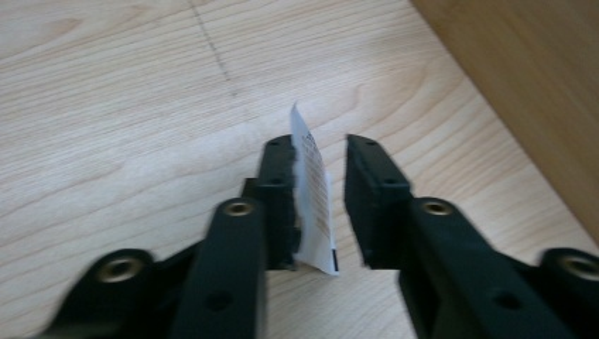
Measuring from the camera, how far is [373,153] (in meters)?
0.10

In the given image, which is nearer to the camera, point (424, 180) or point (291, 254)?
point (291, 254)

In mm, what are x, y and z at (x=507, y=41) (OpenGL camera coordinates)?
(115, 70, -167)

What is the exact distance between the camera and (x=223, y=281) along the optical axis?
2.18 inches

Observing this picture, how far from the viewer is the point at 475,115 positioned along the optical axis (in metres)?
0.19

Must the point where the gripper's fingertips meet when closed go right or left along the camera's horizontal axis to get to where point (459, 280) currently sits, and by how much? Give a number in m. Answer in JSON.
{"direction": "right", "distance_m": 0.018}

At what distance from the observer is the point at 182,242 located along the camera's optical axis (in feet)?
0.43

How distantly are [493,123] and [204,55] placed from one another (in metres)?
0.18

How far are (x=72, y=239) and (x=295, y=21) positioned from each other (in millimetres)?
165

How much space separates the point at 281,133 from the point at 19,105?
125 mm

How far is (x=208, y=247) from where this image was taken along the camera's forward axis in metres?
0.06

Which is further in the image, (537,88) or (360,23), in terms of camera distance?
(360,23)

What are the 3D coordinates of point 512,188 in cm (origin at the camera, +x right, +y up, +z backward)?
(12.0, -1.1, -17.1)

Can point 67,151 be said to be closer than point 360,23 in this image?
Yes

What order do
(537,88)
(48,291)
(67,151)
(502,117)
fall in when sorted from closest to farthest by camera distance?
(48,291)
(67,151)
(537,88)
(502,117)

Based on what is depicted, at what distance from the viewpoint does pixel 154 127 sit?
15.0 cm

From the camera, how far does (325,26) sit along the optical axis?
0.19 meters

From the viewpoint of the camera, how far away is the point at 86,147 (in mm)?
141

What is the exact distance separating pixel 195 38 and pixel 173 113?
50 mm

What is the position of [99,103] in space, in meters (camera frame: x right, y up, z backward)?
(-0.098, 0.032, -0.150)

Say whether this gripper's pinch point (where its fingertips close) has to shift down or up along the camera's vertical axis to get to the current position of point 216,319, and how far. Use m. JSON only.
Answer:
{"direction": "down", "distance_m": 0.017}

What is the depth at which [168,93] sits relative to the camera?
158 millimetres

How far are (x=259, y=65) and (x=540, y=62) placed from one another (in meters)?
0.15

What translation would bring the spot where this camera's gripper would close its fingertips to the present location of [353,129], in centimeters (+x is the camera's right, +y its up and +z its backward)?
(2.0, 2.8, -5.5)

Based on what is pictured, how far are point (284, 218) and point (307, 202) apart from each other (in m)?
0.02

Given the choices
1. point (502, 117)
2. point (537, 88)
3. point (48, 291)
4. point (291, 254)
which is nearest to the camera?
point (291, 254)

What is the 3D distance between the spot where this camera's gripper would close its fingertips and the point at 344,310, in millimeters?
60
